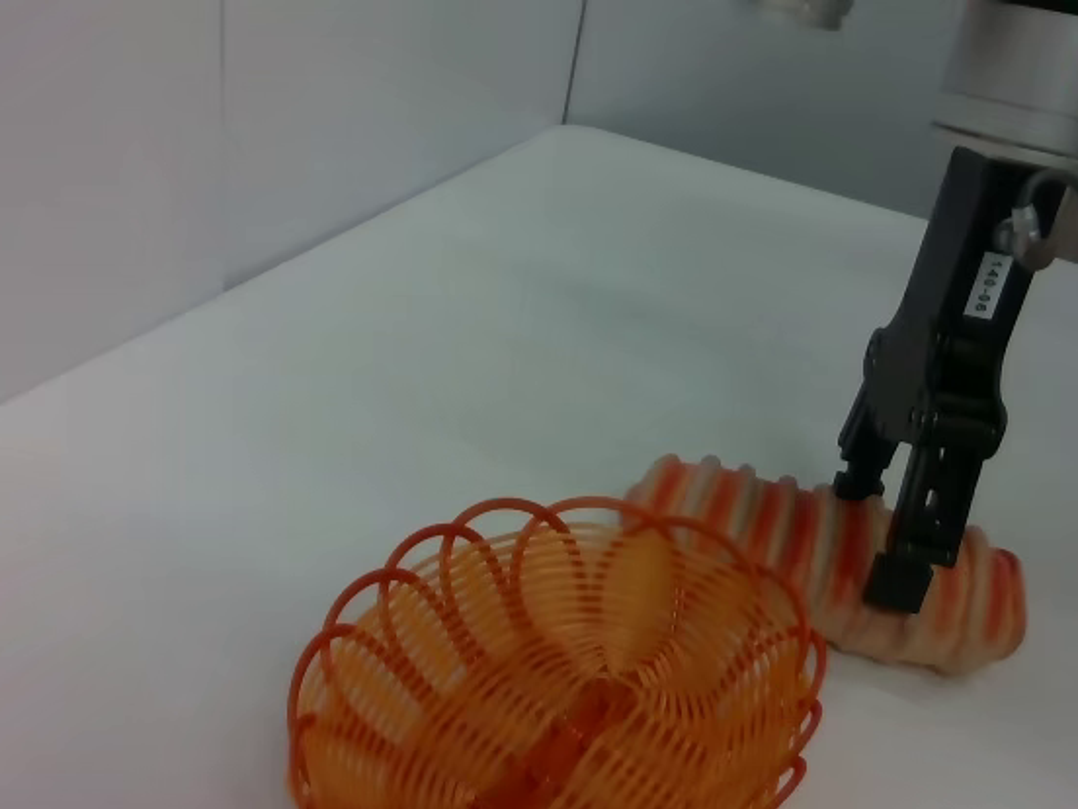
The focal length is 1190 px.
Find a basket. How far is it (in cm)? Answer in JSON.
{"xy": [557, 722], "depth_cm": 35.5}
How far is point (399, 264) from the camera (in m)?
0.638
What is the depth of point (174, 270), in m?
0.545
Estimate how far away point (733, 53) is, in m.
0.803
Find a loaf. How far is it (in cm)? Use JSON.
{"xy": [817, 538], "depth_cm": 41.7}
